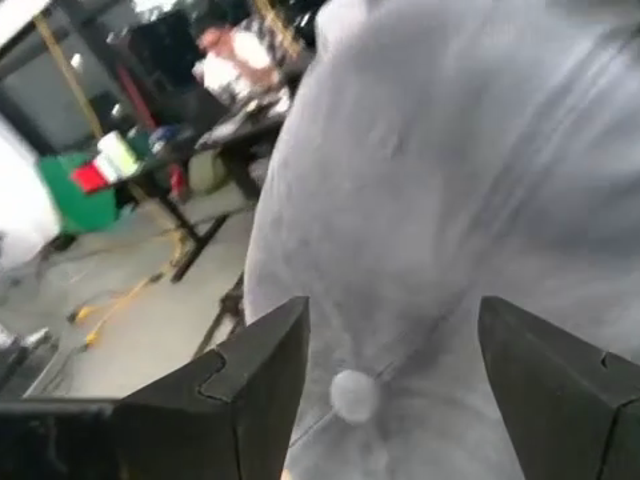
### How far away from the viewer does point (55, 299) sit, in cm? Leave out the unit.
418.9

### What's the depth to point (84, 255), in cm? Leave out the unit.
492.9

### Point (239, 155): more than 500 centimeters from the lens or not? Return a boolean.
false

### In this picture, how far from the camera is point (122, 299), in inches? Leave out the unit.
138.5

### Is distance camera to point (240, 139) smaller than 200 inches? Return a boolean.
true

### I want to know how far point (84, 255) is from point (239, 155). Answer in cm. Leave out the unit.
276.8

